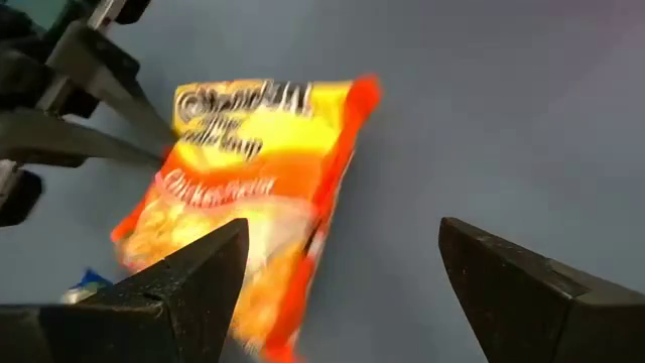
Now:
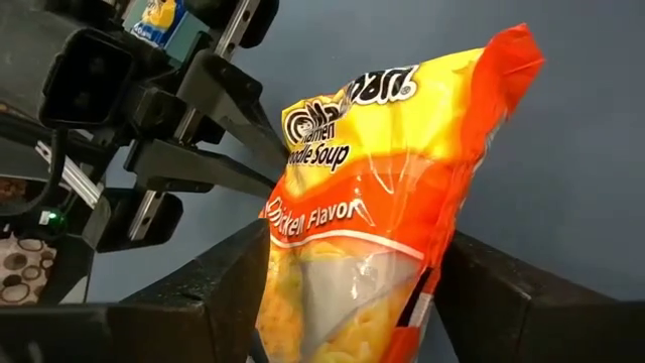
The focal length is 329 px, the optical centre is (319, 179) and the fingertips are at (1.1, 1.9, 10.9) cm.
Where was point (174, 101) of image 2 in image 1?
[42, 69]
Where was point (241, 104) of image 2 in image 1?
[122, 79]
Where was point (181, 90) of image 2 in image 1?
[52, 59]
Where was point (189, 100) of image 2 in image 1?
[62, 70]
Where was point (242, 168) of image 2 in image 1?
[120, 142]
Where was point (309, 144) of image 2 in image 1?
[211, 128]
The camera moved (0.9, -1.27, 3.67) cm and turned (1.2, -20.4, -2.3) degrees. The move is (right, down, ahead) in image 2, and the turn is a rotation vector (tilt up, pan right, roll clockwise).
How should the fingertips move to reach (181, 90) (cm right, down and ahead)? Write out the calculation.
Same point in image 1: (52, 59)
Lens distortion: too large to triangulate
Estimated depth ≈ 16.7 cm
Right of the camera = (x − centre x) × depth / focal length = (181 − 319) × 16.7 / 329 = -7.0 cm
Down from the camera = (y − centre y) × depth / focal length = (90 − 179) × 16.7 / 329 = -4.5 cm
Offset = (right, down, depth) − fingertips = (-7.0, -4.5, 16.7) − (1.1, 1.9, 10.9) = (-8.1, -6.4, 5.8) cm
If I closed now, would that point be between the fingertips? no
